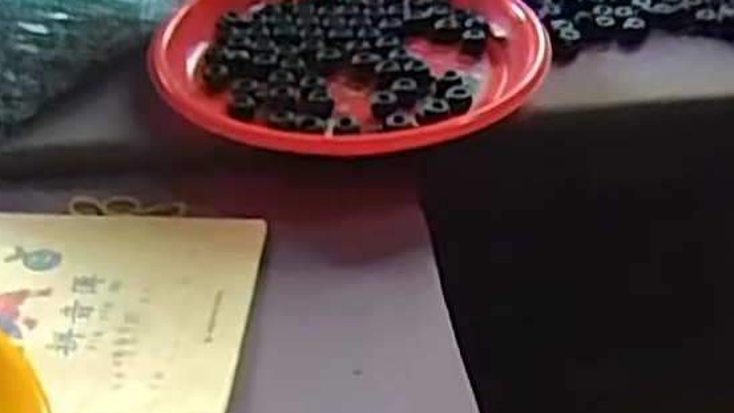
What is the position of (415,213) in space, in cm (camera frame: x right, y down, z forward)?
(2.6, 0.4, 55.3)

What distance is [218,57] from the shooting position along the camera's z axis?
2.077 feet

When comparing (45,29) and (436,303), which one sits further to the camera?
(45,29)

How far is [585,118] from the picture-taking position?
23.68 inches

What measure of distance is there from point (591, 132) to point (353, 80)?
0.144m

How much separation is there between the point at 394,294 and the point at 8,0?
28.1 centimetres

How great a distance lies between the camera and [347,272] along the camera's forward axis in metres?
0.515

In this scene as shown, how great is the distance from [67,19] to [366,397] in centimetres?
29.8

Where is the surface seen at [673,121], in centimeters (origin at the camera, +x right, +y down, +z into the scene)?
(18.5, -5.1, 62.0)

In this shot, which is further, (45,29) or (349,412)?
(45,29)

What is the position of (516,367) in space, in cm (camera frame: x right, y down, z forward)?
(10.5, 11.3, 72.3)

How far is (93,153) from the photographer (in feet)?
1.895

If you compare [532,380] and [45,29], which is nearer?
[45,29]

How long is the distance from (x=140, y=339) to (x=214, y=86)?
196 mm

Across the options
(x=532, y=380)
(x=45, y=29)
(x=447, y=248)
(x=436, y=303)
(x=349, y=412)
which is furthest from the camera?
(x=532, y=380)

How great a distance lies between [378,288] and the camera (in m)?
0.500

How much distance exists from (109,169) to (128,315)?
0.414ft

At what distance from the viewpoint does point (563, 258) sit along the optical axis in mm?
667

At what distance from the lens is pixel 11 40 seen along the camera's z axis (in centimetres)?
58.0

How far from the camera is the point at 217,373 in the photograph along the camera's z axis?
448 mm

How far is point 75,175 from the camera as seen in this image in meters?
0.581

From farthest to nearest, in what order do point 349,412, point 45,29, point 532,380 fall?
point 532,380
point 45,29
point 349,412

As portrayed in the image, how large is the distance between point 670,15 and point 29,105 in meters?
0.411
